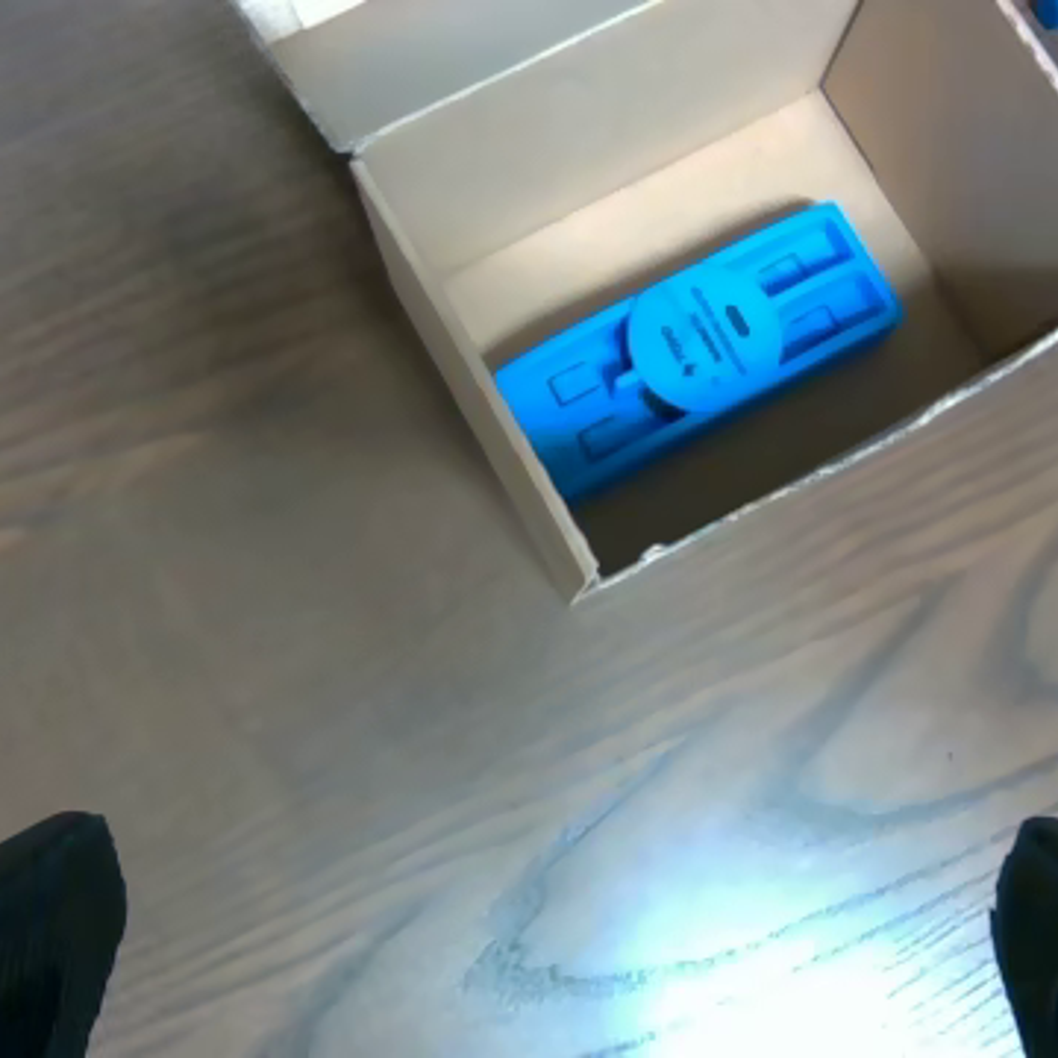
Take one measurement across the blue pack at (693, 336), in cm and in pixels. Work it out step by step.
Actual span ≈ 5.1 cm
Opposite edges: (664, 281), (732, 409)
Apparent span = √((732 − 664)² + (409 − 281)²) = 145 px
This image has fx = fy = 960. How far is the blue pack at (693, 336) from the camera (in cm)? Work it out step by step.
Depth = focal length × actual span ÷ apparent span = 960 × 5.1 ÷ 145 = 33.8 cm
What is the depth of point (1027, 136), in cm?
28.9
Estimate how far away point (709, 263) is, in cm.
33.8
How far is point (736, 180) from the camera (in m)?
0.370
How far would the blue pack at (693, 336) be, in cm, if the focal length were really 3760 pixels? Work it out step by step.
Depth = focal length × actual span ÷ apparent span = 3760 × 5.1 ÷ 145 = 132.2 cm
